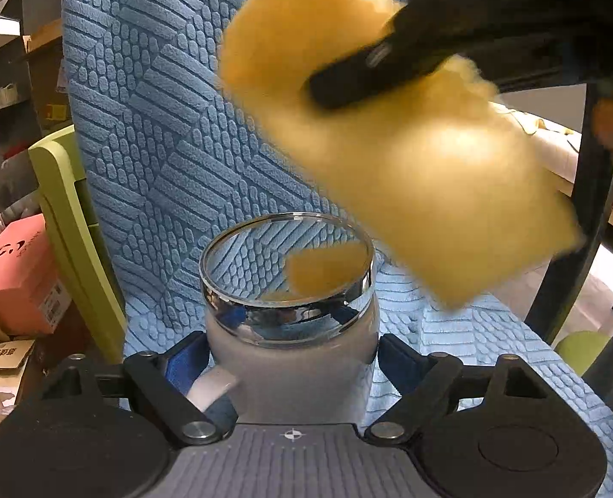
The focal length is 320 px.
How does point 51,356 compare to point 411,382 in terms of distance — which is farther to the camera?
point 51,356

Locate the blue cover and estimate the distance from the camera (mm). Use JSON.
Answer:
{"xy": [159, 124], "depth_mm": 223}

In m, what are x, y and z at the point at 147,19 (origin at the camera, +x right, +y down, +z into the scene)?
(-0.123, -0.185, 0.182)

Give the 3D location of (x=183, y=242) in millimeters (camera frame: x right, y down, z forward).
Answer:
(-104, -6, 256)

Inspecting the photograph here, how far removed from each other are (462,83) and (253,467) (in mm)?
127

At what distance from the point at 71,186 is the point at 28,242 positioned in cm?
34.2

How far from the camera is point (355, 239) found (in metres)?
0.136

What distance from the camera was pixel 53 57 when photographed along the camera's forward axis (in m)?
0.625

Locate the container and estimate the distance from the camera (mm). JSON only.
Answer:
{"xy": [292, 359], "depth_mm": 105}

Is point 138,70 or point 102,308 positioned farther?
point 102,308

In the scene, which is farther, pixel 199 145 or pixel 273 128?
pixel 199 145

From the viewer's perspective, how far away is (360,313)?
0.369 feet

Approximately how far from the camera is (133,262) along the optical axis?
0.259 meters

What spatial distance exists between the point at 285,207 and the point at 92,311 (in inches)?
14.79

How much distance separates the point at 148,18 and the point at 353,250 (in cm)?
23.9

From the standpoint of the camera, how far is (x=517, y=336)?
0.228 m

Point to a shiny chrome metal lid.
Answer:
(287,273)

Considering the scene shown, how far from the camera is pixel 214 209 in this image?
261 mm

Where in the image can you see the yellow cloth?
(416, 166)

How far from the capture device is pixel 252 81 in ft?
0.426

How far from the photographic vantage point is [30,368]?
14.89 inches
